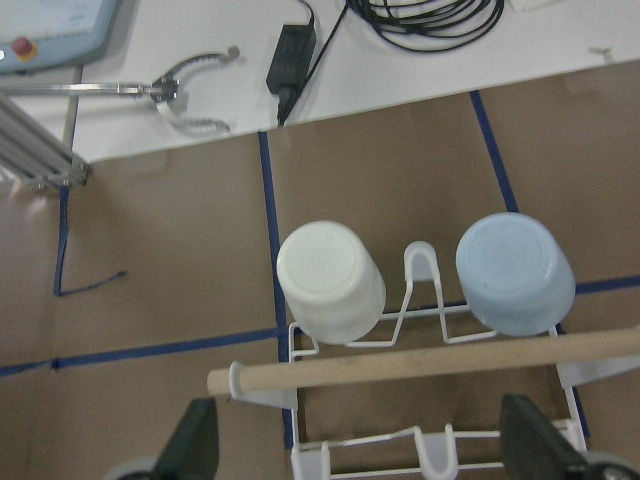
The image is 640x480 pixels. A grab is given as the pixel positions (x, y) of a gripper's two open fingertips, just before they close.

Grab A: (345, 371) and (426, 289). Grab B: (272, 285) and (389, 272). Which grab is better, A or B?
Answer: B

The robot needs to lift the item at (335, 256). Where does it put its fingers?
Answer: [[275, 311], [385, 255]]

